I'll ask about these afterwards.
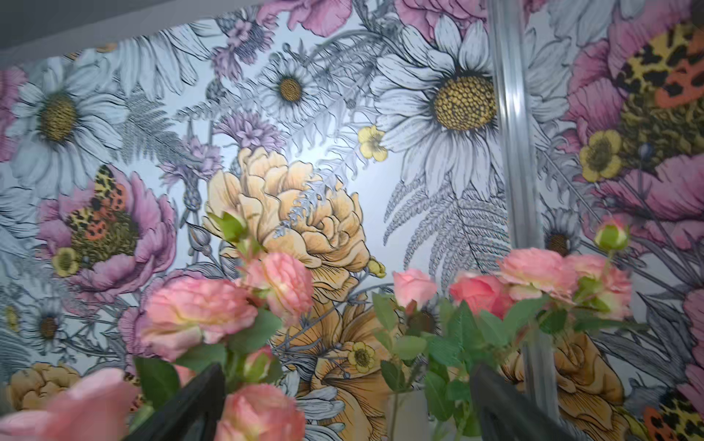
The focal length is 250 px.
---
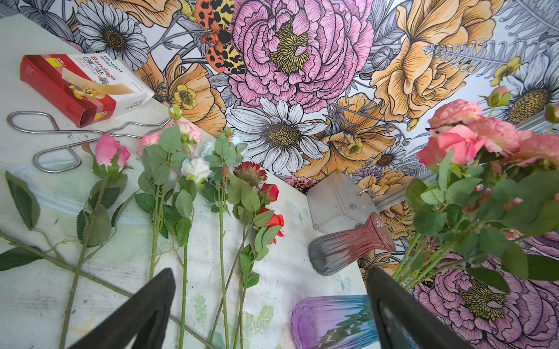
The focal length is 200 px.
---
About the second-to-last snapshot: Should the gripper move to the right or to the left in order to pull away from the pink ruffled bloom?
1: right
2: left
2
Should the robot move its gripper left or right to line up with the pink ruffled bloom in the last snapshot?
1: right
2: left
2
